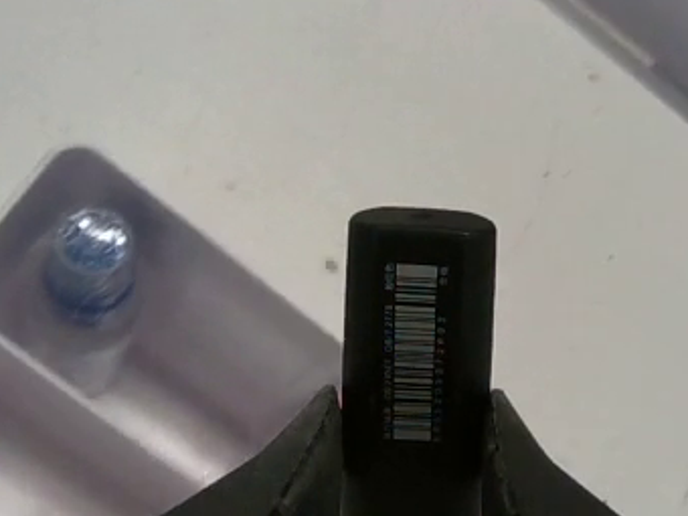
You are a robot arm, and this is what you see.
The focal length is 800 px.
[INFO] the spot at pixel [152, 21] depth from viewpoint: 38.1 cm
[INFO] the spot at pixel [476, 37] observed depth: 43.7 cm
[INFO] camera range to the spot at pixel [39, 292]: 22.7 cm
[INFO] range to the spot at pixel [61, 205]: 21.3 cm
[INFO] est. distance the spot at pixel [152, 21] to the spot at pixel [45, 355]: 19.6 cm
